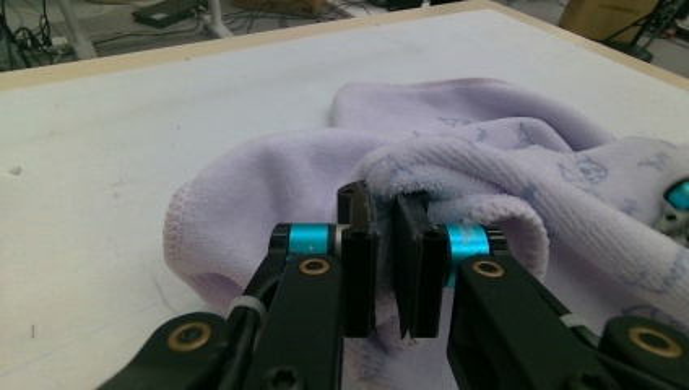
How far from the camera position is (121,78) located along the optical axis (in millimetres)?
259

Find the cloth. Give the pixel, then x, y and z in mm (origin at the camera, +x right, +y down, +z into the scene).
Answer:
[268, 177], at (-28, -6, 129)

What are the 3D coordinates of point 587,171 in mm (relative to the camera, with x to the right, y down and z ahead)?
(107, -10, 155)

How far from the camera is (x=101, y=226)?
167mm

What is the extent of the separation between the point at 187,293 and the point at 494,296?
12.8cm

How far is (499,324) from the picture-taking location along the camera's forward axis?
0.057 m

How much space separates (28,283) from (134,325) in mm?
51

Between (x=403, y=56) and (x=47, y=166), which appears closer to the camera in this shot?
(x=47, y=166)

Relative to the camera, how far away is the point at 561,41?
16.00 inches

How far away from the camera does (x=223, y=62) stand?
291 mm

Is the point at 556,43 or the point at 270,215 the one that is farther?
the point at 556,43

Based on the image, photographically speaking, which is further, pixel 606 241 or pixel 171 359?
pixel 606 241

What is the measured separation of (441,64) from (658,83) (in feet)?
0.730

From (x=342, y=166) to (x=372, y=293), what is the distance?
81 mm

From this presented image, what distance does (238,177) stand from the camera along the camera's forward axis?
0.116 meters

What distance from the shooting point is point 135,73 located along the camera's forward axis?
26.6 centimetres

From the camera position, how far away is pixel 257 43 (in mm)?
332

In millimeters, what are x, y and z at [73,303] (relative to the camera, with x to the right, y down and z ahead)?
(-108, 43, 140)
